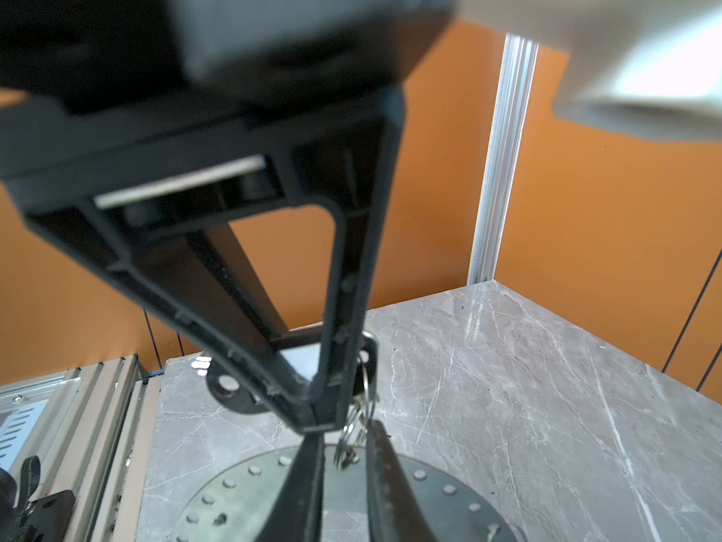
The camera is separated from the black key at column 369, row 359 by 8.5 centimeters.
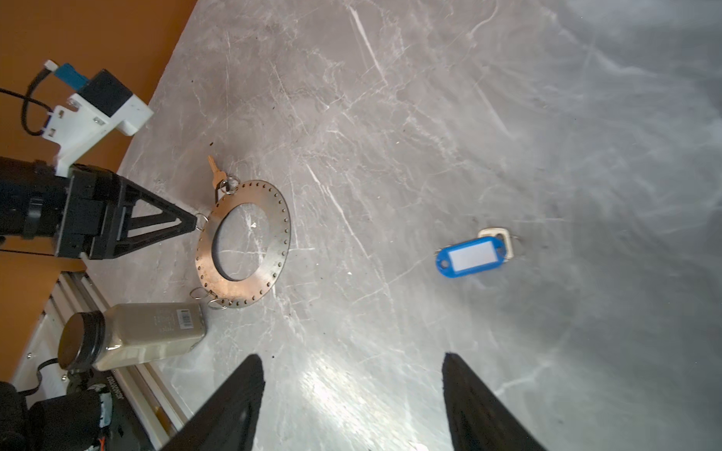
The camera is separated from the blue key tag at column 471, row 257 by 19.6 centimeters.
